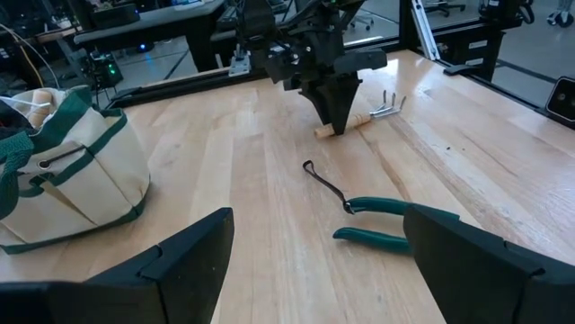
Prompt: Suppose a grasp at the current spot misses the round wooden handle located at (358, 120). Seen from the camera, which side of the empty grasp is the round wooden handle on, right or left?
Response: right

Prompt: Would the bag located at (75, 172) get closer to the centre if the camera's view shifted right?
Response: no

